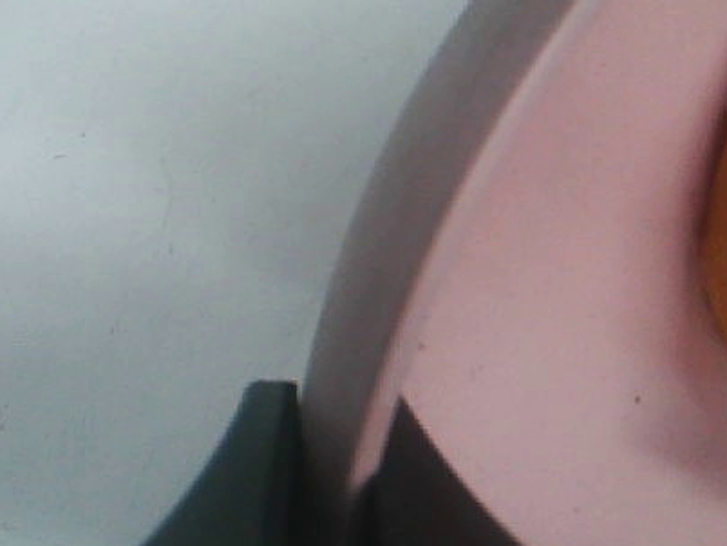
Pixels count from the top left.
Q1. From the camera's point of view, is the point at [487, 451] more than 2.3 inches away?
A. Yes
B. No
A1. A

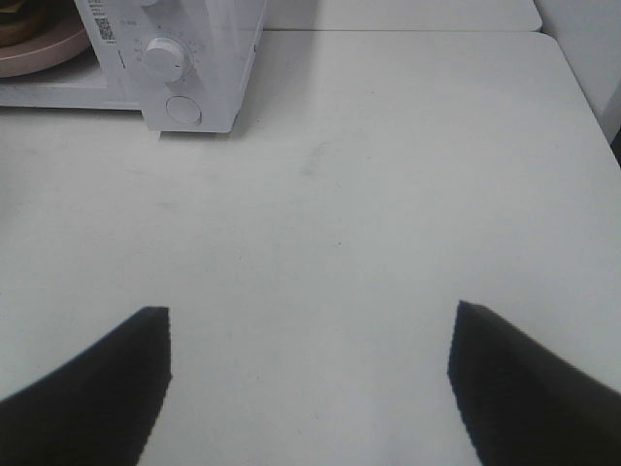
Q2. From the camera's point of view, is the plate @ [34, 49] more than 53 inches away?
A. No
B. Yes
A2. A

